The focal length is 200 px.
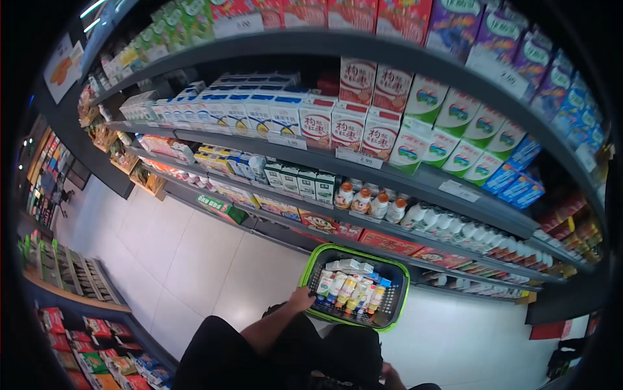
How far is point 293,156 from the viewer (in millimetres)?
602

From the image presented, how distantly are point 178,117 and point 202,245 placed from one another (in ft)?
3.807

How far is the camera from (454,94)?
25.2 centimetres

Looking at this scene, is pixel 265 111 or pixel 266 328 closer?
pixel 265 111

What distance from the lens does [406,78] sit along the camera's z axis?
0.276 meters

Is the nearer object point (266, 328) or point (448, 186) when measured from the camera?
point (448, 186)

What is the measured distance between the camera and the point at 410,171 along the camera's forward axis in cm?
39.8

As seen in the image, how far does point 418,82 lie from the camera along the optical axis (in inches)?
10.65

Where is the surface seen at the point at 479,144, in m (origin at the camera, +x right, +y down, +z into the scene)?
(0.336, -0.124, 0.300)

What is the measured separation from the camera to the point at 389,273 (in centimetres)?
105.9

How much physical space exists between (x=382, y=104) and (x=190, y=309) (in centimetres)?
191.5

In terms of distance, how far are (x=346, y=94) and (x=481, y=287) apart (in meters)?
1.438

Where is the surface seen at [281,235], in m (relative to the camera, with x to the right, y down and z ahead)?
(-0.260, 0.223, 1.363)

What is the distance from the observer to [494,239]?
48.1cm

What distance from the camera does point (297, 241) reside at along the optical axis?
1358mm

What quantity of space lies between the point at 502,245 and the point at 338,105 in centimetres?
74.4

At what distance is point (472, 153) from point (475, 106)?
0.384 feet

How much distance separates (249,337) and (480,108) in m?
0.699

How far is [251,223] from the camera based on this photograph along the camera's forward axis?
1390 mm

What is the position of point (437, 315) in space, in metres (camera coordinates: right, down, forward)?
(0.923, 0.864, 1.159)
